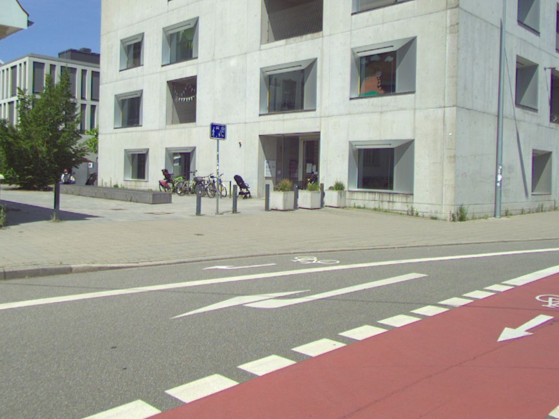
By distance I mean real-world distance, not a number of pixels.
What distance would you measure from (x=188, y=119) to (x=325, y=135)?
11342 millimetres

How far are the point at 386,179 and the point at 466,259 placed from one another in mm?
13161

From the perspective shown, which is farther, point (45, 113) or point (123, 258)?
point (45, 113)

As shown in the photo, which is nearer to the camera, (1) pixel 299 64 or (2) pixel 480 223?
(2) pixel 480 223

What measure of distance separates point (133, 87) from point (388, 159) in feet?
52.1

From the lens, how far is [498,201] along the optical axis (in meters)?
21.9

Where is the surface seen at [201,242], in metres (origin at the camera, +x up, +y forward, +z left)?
(-0.66, 11.12, 1.65)

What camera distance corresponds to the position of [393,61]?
25281 mm

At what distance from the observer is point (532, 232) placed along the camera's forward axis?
56.3 feet

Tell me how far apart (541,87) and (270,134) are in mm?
11859

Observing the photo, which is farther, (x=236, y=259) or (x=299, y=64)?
(x=299, y=64)

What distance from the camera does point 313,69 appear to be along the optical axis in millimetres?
23035

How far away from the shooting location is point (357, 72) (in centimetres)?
2179

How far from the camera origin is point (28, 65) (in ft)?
172

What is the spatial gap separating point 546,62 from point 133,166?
24.7m

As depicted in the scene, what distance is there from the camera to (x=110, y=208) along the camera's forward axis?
18.1 meters

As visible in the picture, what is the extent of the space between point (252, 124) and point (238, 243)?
48.2 feet

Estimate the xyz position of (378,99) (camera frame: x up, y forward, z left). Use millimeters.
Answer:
(4074, 20915, -3715)

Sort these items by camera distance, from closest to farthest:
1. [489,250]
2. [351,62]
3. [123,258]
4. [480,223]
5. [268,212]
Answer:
[123,258] → [489,250] → [268,212] → [480,223] → [351,62]

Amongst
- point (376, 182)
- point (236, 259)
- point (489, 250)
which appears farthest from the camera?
point (376, 182)

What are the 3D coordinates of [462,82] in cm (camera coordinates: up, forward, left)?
(418, 1911, -611)

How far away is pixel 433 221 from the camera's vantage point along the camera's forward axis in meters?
18.4

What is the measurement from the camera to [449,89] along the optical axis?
62.9 ft
